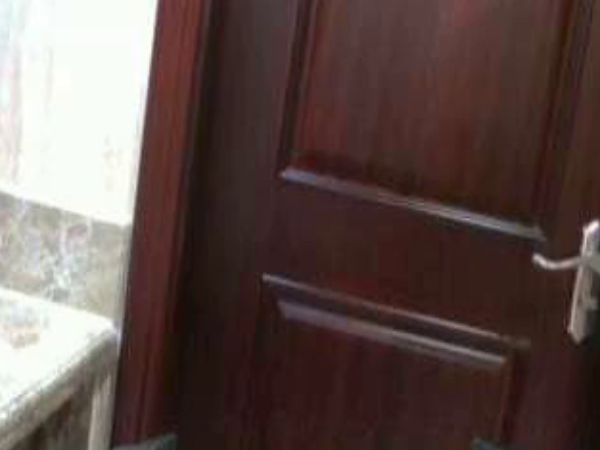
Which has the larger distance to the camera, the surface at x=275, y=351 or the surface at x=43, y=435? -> surface at x=275, y=351
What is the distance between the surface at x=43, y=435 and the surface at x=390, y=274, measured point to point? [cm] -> 52.7
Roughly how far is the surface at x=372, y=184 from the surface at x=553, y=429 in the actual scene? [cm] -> 40.4
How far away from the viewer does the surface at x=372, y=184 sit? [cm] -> 97.8
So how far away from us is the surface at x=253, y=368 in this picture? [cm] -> 100.3
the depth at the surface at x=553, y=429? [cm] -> 97.3
